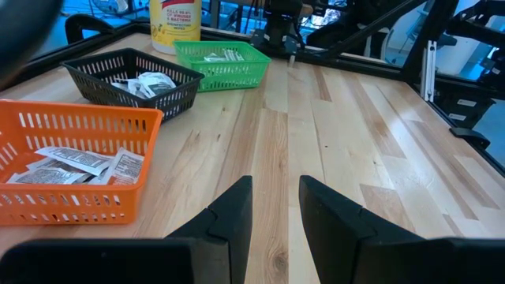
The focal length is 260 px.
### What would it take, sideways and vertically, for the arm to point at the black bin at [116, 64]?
left: 23.0cm; up: 3.8cm

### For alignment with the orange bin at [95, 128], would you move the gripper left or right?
left

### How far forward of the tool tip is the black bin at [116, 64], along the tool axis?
~32.4cm

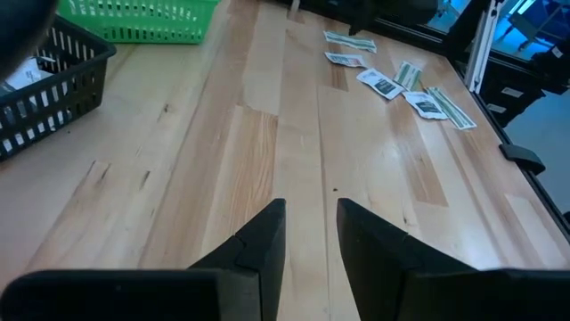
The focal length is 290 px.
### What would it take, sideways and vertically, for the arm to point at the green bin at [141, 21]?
left: 15.7cm; up: 9.1cm

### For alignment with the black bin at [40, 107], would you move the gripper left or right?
left

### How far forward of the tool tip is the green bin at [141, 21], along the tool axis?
~22.1cm

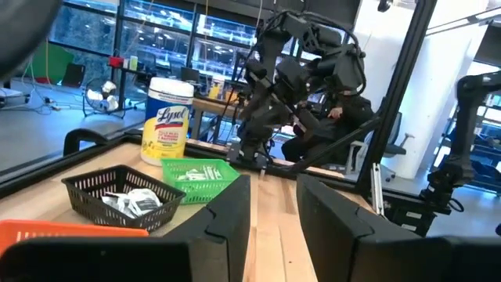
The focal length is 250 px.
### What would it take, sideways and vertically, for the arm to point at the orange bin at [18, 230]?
left: 26.8cm; down: 12.9cm

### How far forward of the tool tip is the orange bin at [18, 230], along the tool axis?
~12.9cm

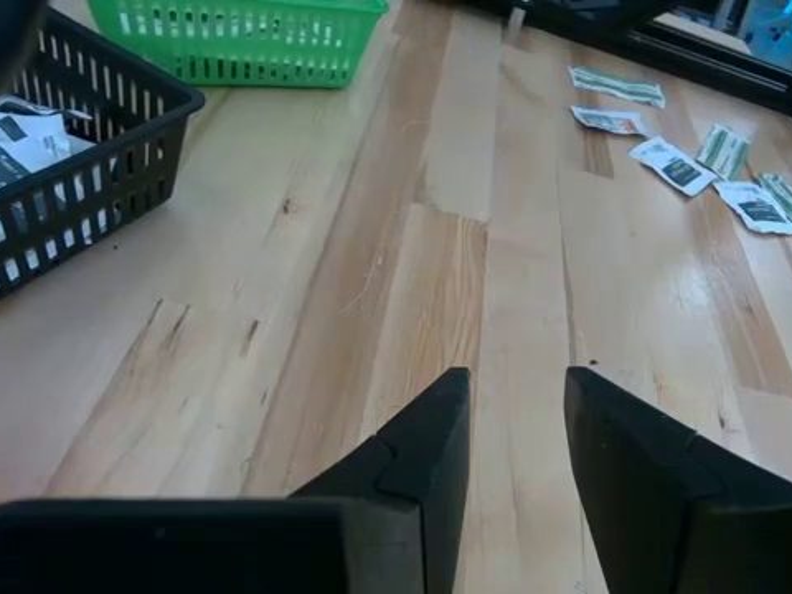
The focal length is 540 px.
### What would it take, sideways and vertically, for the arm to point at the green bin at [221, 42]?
left: 14.6cm; up: 9.0cm

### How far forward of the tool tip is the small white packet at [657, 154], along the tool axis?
~32.8cm

